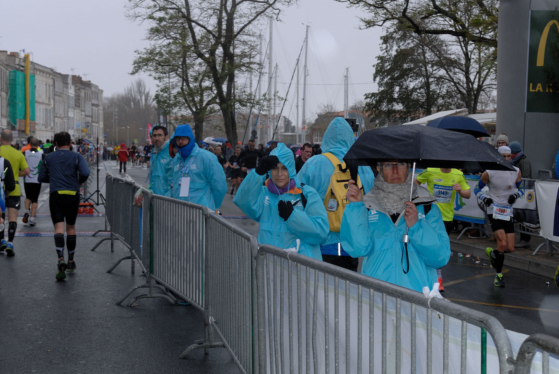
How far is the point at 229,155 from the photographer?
30985mm

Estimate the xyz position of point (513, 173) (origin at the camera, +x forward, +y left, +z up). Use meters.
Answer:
(9.22, -3.29, 0.19)

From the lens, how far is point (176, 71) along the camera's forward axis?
33.2 metres

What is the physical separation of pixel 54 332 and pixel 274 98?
29.5 metres

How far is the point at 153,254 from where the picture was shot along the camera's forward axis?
7.37m

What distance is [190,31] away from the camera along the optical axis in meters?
32.1

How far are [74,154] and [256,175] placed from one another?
4.42 m

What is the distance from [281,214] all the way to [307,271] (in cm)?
177

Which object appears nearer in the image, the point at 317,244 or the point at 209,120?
the point at 317,244

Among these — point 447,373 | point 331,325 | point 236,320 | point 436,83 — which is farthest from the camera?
point 436,83

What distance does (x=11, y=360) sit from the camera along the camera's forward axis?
5.45 meters

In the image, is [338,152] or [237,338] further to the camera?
[338,152]

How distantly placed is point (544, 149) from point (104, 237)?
28.6 ft

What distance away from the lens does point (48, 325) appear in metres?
6.53

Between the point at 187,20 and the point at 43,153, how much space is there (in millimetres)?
15348

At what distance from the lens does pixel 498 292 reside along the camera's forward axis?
8.52 metres

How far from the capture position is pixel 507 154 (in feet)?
34.2

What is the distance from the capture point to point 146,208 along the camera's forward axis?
7584mm

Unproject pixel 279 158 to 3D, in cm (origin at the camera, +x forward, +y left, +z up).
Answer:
(542, 0, 23)

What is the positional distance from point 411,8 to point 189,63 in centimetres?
1543

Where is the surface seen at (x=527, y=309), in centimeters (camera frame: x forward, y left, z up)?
(755, -285, -141)

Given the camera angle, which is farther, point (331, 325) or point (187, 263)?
point (187, 263)

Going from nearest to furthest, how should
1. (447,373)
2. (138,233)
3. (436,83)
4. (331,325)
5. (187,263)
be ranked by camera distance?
(447,373)
(331,325)
(187,263)
(138,233)
(436,83)
